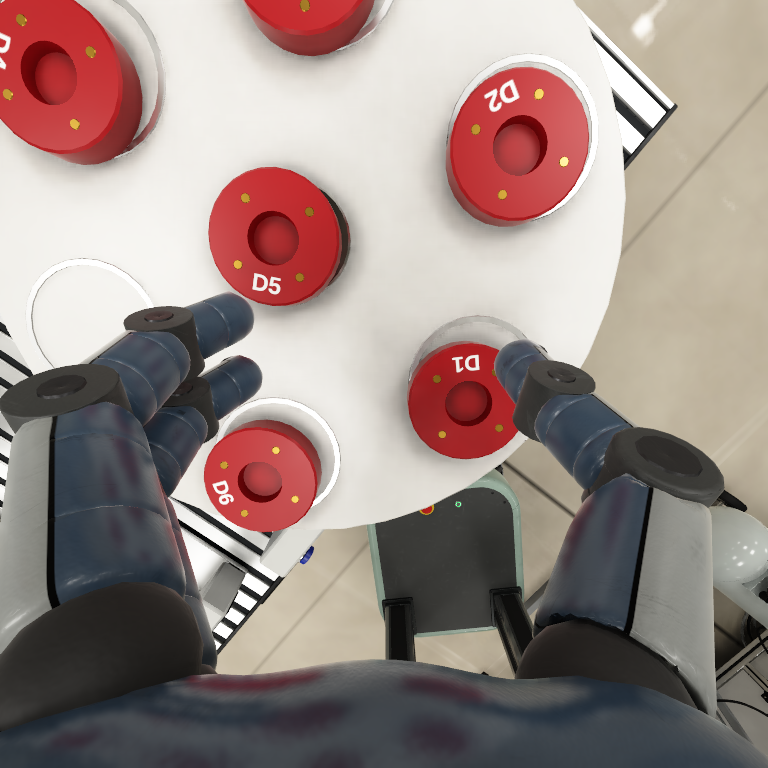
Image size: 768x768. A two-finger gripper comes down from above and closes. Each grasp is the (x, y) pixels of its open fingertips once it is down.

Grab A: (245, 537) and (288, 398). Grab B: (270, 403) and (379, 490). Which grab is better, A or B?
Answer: A

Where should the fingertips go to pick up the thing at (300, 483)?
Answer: [[202, 429], [330, 512]]

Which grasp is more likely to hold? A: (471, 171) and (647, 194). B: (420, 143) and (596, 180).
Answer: B

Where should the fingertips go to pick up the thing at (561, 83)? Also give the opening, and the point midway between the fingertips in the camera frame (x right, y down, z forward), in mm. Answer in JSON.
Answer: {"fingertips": [[443, 91], [572, 221]], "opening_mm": 78, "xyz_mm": [54, -97, 158]}

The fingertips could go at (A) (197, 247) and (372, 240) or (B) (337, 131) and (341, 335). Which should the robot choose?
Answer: A

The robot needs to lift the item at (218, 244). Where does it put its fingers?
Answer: [[244, 319], [327, 158]]

